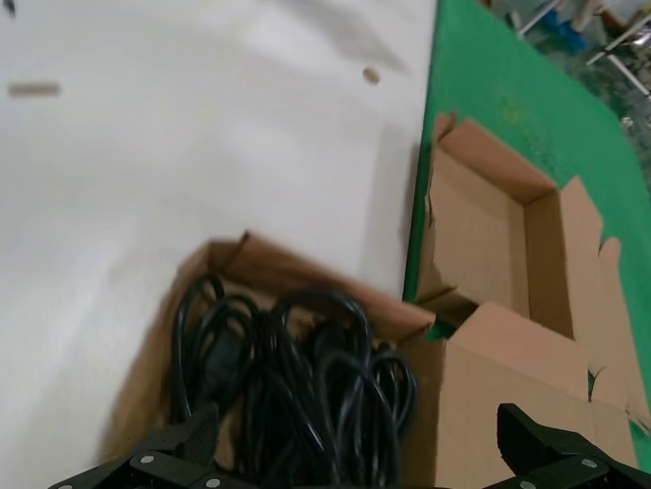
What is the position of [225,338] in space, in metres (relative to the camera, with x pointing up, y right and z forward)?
(-0.064, -0.072, 0.279)

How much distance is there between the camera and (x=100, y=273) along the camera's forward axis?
0.899 feet

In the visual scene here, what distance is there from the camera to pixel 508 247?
20.17 inches

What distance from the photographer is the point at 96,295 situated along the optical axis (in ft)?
0.876

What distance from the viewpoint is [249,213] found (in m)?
0.352

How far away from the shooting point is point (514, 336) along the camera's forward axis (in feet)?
1.189

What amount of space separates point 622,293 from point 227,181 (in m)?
0.606

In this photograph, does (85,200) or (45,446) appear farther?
(85,200)

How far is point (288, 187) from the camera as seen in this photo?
383 mm

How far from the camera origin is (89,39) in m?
0.340

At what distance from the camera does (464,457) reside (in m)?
0.300

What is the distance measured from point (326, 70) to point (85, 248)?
337mm

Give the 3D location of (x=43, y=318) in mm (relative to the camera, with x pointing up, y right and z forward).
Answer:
(-45, -179, 248)

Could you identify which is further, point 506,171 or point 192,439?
point 506,171

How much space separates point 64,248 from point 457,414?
1.020ft

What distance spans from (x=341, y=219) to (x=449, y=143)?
19.9 cm

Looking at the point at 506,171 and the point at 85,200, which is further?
the point at 506,171
